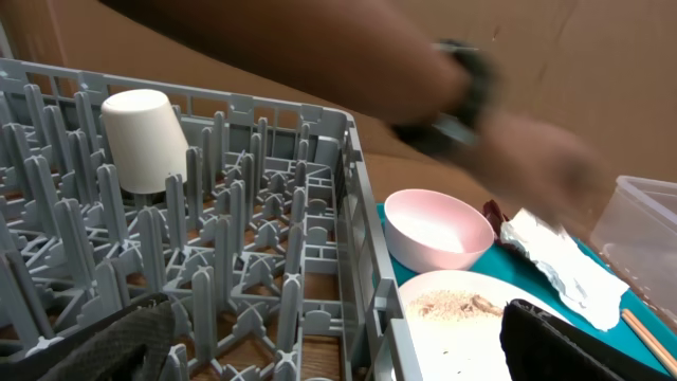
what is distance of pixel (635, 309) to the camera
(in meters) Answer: approx. 0.360 meters
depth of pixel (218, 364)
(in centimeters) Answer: approx. 22.8 centimeters
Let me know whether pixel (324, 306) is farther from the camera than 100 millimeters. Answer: yes
